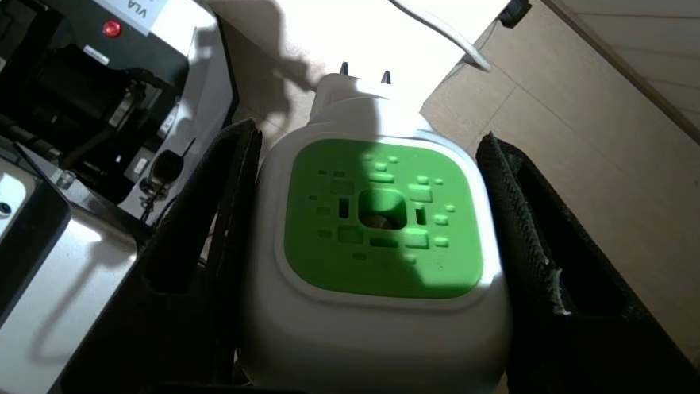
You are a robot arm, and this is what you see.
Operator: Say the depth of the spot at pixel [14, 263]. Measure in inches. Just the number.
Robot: 13.2
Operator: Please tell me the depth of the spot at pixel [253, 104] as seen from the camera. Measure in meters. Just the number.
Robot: 1.069
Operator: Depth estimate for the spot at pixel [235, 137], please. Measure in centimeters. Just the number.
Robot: 10.3
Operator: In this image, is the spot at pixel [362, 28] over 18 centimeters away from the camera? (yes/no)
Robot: yes
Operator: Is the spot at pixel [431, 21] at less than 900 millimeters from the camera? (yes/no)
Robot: yes
